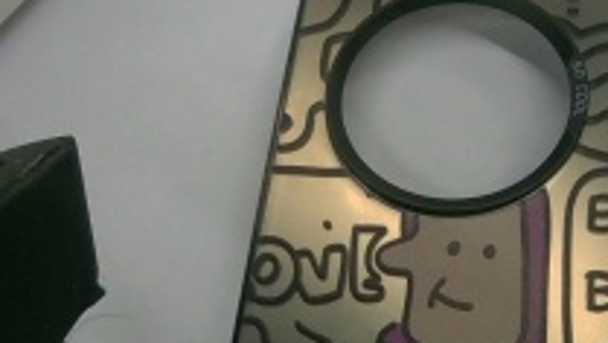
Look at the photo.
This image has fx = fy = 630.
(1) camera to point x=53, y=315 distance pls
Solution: 7.7 centimetres
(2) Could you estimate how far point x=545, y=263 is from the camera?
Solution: 11.8 centimetres
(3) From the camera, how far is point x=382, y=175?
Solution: 14.5 centimetres
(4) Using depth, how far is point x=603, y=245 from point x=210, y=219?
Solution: 8.7 centimetres
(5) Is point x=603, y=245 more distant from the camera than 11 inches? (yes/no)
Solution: No
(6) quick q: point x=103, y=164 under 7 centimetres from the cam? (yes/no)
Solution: No
